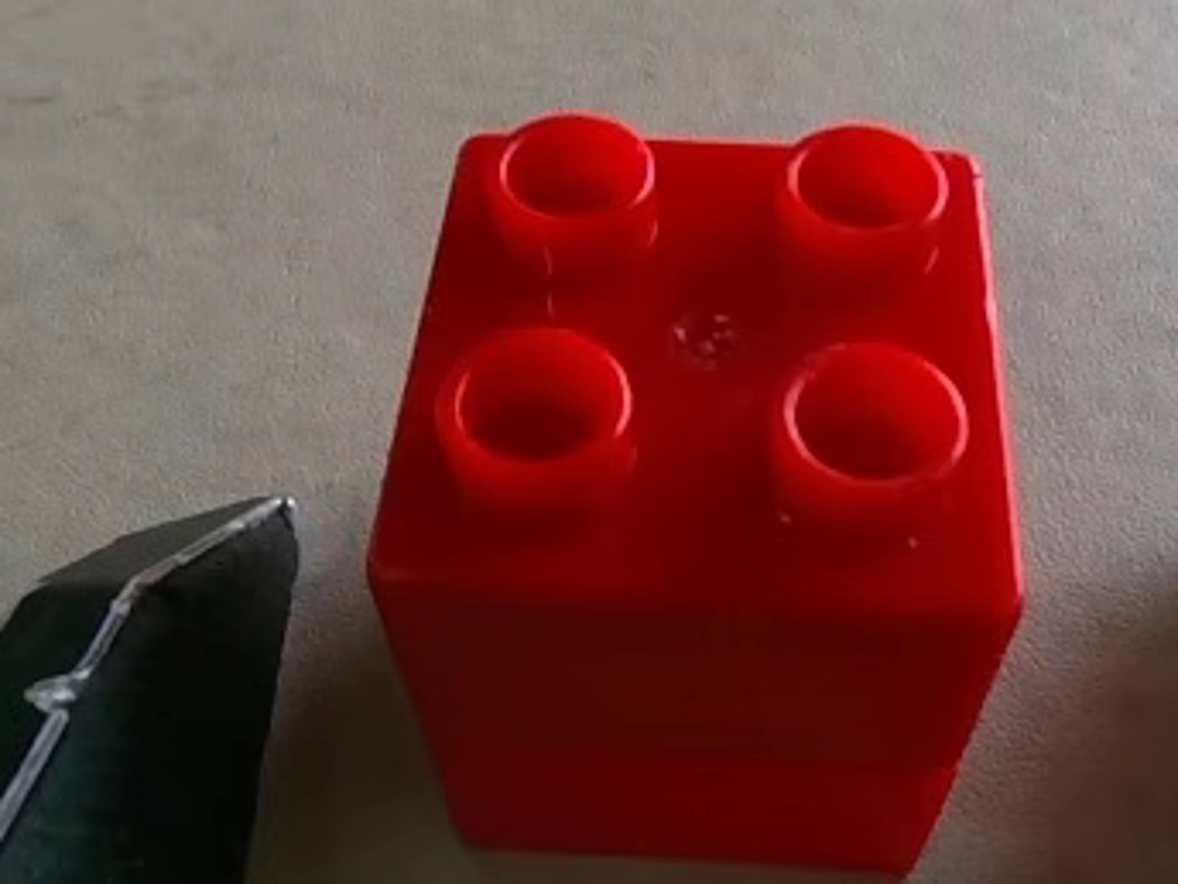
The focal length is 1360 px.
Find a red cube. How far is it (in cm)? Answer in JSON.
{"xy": [700, 546], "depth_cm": 7.1}
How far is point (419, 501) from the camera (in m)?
0.072
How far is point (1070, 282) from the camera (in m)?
0.122
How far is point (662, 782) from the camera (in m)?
0.082
